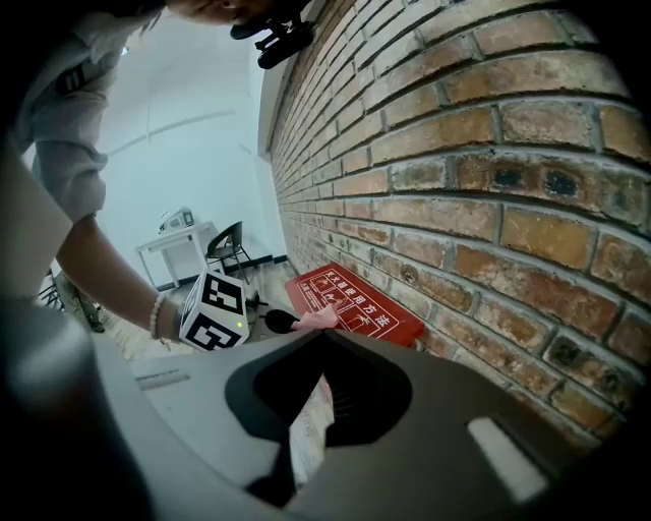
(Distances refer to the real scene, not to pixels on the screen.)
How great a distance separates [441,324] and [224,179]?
2301 mm

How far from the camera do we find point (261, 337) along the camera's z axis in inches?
7.34

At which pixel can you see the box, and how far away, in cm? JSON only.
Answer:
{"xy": [359, 305], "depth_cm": 32.8}

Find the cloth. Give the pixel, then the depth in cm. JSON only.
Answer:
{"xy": [316, 317], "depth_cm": 23.9}

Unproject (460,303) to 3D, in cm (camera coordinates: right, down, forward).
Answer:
(21.3, 7.5, 19.2)

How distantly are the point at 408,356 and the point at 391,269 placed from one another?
289mm

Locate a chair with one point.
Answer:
(230, 243)

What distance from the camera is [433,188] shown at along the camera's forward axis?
0.636ft

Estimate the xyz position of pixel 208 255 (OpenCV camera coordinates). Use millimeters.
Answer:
(-1256, -10, 1408)

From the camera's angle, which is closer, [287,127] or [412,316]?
[412,316]

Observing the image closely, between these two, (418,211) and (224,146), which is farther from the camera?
(224,146)

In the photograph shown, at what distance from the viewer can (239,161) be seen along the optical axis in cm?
160.6

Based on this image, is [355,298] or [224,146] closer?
[355,298]

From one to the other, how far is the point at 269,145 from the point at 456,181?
1858mm

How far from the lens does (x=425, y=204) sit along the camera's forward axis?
21.6 cm

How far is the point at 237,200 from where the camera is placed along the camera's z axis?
174.4cm

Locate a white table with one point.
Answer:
(172, 242)

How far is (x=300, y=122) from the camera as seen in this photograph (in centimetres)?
57.0

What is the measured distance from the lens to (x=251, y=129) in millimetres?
1531

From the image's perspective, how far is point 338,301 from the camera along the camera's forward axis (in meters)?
0.355

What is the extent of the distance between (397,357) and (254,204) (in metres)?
2.139
